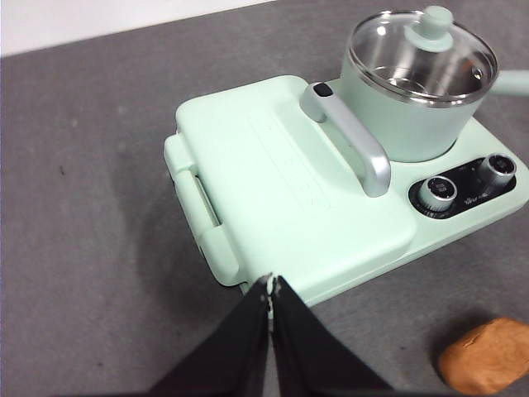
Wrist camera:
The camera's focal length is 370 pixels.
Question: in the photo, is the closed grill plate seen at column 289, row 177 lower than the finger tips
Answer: No.

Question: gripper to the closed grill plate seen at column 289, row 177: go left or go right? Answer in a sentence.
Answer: Relative to the end effector, the closed grill plate seen at column 289, row 177 falls on the right.

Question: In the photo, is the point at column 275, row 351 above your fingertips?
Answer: No.

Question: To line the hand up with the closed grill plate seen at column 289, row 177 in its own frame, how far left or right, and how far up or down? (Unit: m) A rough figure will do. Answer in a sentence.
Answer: Aligning the claw with the closed grill plate seen at column 289, row 177 in the gripper frame takes 0.02 m right and 0.04 m down.

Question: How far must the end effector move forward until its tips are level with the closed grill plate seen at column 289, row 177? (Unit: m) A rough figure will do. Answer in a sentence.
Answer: To be level with the closed grill plate seen at column 289, row 177, the gripper must still advance 0.24 m.

